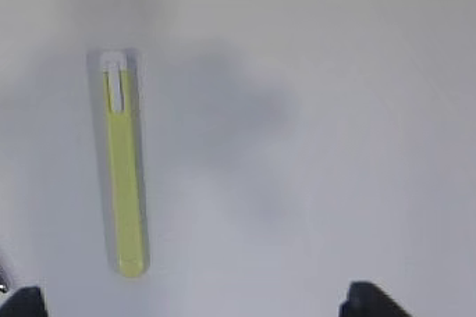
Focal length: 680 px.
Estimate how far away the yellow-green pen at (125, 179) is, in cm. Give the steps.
True size ≈ 12.8 cm
Endpoints: (115, 52), (133, 277)
Size in pixels = √((133 − 115)² + (277 − 52)²) = 226 px
Depth = focal length × true size ÷ size in pixels = 680 × 12.8 ÷ 226 = 38.5 cm
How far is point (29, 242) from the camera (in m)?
0.39
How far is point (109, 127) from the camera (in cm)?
38.4
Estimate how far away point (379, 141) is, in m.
0.39
